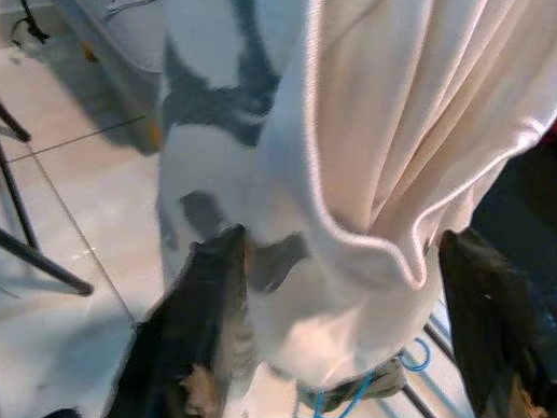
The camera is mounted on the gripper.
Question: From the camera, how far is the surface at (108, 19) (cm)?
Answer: 76.5 cm

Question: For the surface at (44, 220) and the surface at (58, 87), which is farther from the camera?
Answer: The surface at (58, 87)

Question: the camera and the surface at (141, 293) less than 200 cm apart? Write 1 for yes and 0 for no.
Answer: 1

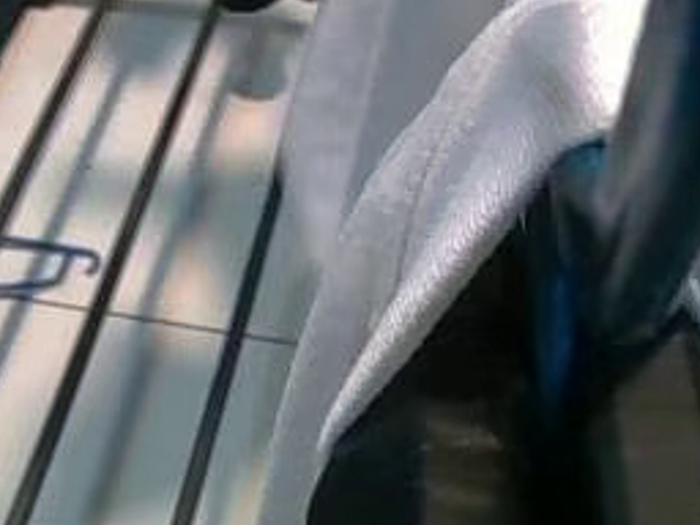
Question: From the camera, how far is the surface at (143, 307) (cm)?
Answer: 102.1 cm

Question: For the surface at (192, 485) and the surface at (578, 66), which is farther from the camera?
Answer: The surface at (192, 485)

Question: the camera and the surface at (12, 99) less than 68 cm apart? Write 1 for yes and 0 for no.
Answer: 0

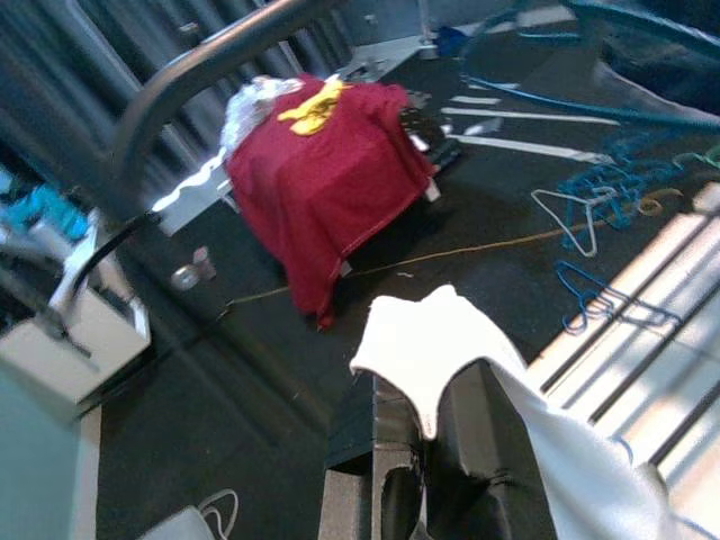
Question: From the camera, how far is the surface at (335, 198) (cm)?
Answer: 138.6 cm

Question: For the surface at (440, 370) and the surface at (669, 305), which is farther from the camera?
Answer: The surface at (669, 305)

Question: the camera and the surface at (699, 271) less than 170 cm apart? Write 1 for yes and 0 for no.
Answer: 1

